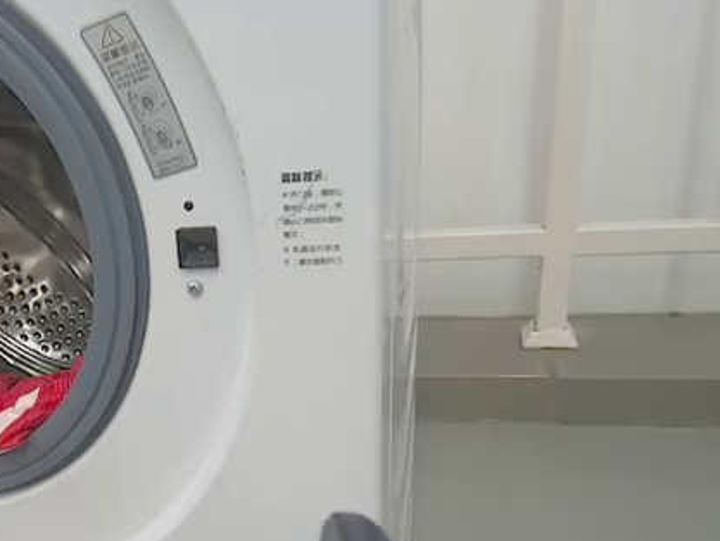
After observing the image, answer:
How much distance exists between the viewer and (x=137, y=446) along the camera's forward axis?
0.458 meters

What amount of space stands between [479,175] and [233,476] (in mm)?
682

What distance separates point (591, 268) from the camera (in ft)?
3.883

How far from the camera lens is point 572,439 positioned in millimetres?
1062

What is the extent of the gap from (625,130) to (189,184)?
0.785 m

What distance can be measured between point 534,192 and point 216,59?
0.730m

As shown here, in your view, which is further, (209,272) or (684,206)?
(684,206)

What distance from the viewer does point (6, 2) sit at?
39.5cm

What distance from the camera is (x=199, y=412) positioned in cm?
44.6

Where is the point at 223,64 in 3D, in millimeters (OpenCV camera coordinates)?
(-59, -88, 377)

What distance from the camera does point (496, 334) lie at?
3.682 feet

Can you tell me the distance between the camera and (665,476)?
3.238 feet

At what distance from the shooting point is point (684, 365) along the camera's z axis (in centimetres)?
109.3

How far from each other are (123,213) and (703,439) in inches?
33.10

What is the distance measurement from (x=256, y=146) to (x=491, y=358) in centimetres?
73.3

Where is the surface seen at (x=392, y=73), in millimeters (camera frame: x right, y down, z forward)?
(11, -81, 386)

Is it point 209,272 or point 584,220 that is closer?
point 209,272

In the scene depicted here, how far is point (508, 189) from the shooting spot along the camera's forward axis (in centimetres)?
106.1

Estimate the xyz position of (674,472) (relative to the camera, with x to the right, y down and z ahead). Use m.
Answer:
(0.326, 0.219, 0.994)

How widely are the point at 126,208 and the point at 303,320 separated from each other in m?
0.104
